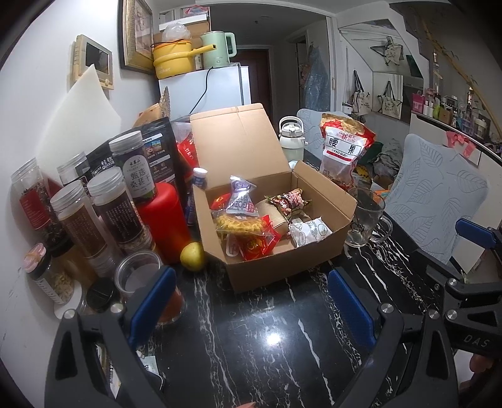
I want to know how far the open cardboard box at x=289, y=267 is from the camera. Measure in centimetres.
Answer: 31.5 cm.
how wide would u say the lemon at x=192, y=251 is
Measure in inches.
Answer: 1.9 in.
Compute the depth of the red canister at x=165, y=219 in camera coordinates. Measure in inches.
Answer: 12.7 in.
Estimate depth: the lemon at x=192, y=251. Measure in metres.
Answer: 0.347 m.
